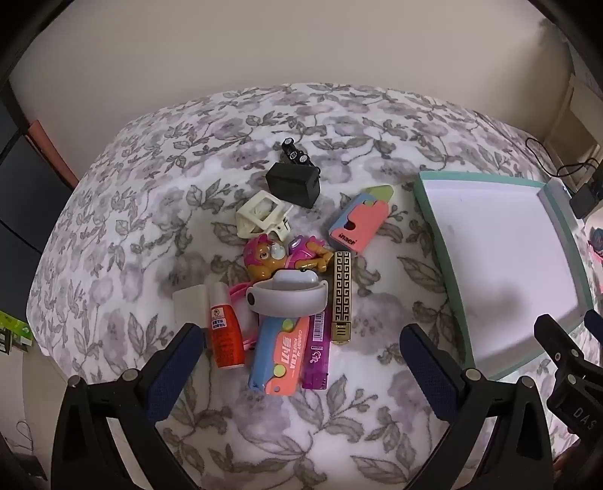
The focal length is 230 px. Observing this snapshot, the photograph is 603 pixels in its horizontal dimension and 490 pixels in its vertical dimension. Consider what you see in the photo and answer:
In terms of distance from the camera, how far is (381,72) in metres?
0.357

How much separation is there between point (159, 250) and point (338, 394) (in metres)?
0.258

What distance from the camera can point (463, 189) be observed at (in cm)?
23.8

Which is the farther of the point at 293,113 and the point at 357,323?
the point at 293,113

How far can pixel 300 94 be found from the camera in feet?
1.258

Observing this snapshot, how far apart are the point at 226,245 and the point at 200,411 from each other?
0.175 m

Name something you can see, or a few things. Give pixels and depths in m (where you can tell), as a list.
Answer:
- gold bar (342,298): 0.186 m
- grey band (286,298)
- purple stick (317,354): 0.177 m
- orange bottle (225,336): 0.169 m
- toy pup (279,258): 0.200 m
- black block (294,185): 0.227 m

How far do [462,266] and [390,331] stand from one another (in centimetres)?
10.8

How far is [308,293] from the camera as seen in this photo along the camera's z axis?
16.3cm

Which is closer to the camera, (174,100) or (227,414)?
(227,414)

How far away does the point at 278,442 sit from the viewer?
0.500ft

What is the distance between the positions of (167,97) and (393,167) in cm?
65.8

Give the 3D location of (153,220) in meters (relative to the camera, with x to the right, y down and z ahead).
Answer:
(-0.208, -0.054, 0.277)

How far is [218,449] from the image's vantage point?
0.492ft

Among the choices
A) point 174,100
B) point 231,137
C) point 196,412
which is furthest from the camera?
point 174,100

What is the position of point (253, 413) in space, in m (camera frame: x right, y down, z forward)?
(-0.041, 0.134, 0.166)

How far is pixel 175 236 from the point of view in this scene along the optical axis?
0.849 ft

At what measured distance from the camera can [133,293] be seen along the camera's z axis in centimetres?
23.0
